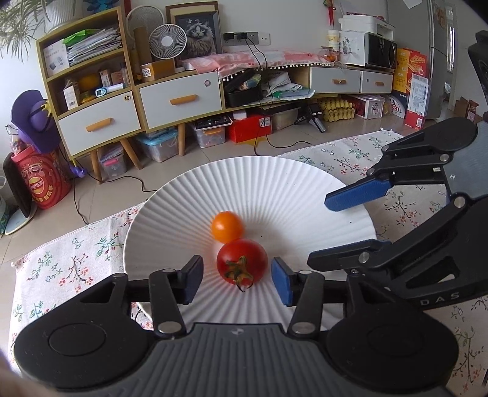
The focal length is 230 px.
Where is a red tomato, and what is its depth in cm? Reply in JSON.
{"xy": [241, 259], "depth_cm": 15.0}
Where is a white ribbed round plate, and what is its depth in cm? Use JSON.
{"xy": [277, 194], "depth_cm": 23.2}
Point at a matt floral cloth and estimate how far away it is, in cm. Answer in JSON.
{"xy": [75, 261], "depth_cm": 21.1}
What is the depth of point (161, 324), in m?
0.06
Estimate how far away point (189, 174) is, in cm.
24.1
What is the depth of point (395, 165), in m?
0.12
